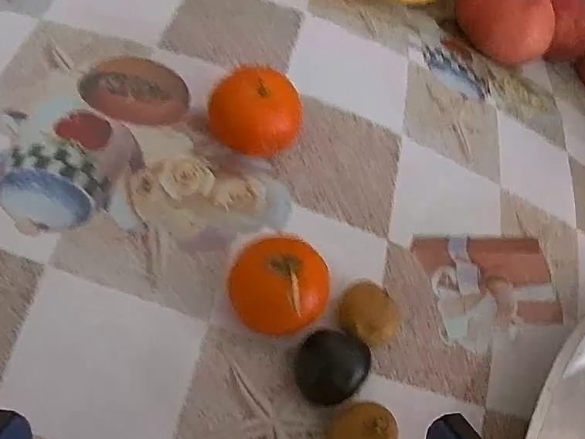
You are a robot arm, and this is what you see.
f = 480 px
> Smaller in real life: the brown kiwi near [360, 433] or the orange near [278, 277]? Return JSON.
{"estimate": "brown kiwi"}
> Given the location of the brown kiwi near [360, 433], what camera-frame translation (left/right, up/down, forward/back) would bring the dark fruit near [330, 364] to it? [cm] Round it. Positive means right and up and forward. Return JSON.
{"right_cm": 1, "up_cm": -2, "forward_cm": -1}
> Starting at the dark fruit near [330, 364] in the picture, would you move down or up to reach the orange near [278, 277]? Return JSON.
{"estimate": "up"}
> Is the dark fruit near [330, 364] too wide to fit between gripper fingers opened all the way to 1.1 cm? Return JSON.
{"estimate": true}
